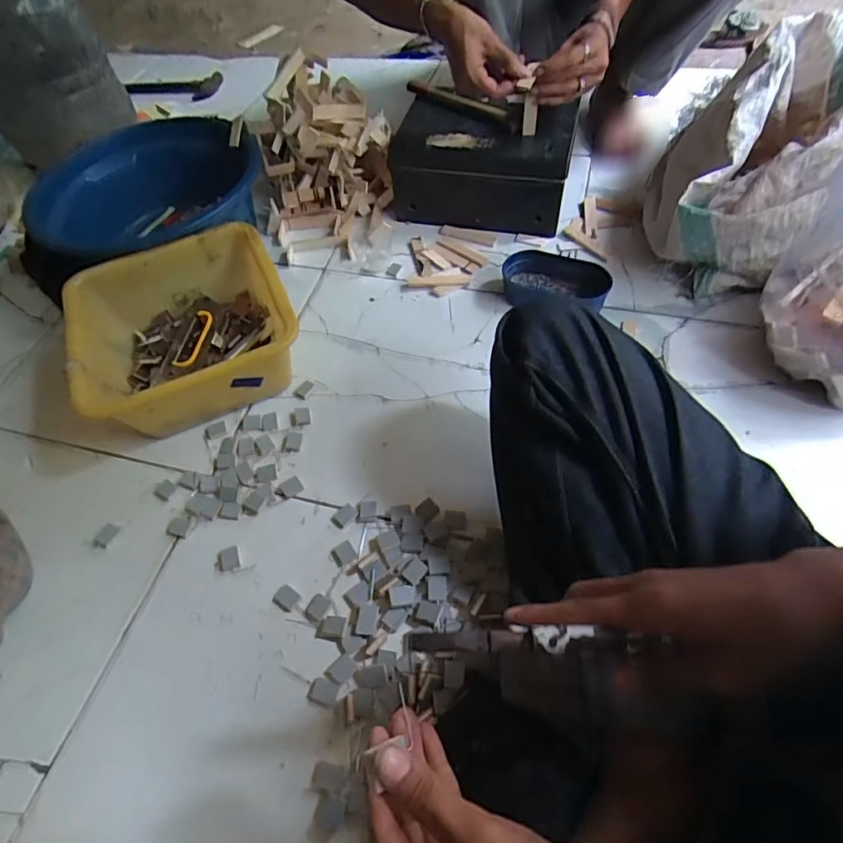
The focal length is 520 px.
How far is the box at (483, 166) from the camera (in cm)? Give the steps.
Edges: (388, 164), (570, 164)
Real size ~ 31.2 cm
Size in the image = 570 - 388 = 182 px
Depth = focal length * real size / size in the image = 520 * 31.2 / 182 = 89.1 cm
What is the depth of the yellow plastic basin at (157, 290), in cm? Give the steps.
Edges: (66, 374), (290, 300)
Real size ~ 32.4 cm
Size in the image = sqrt((290 - 66)**2 + (374 - 300)**2) = 236 px
Depth = focal length * real size / size in the image = 520 * 32.4 / 236 = 71.4 cm
